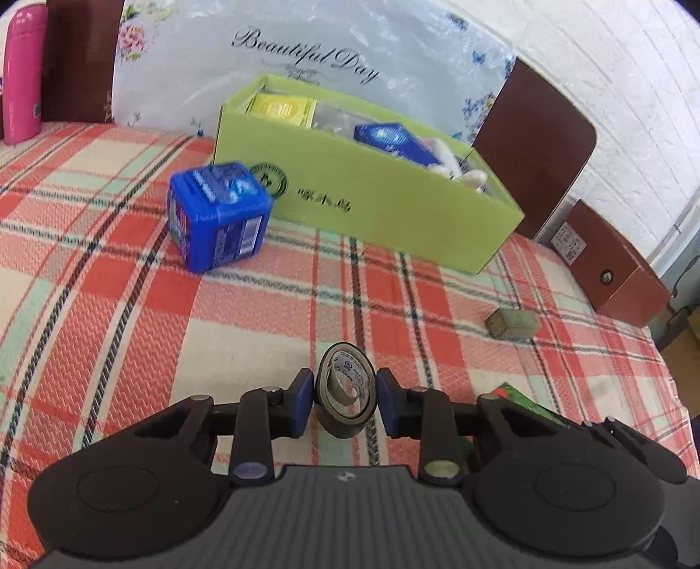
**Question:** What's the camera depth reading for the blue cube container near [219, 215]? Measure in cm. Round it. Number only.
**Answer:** 18

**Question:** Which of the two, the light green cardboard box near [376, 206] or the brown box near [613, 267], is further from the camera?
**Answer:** brown box

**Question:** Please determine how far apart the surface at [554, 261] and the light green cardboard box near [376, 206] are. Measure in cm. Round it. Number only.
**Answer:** 37

